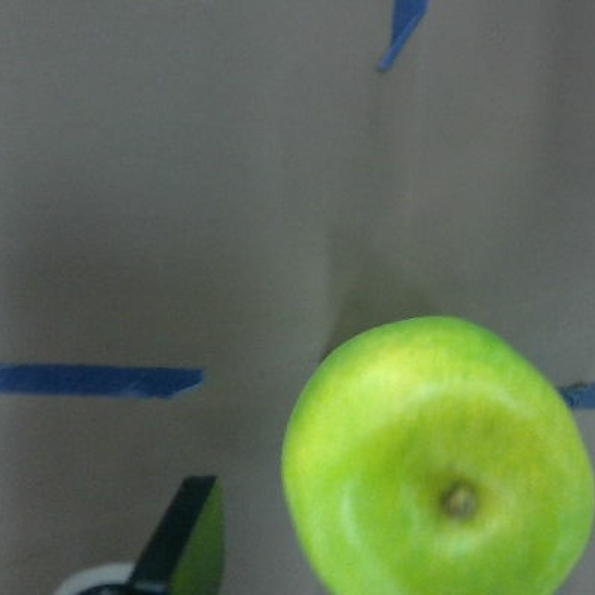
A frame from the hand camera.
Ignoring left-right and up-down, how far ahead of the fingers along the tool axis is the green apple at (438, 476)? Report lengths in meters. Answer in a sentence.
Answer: Measured along the approach axis, the fingertips are short of the green apple at (438, 476) by 0.010 meters.
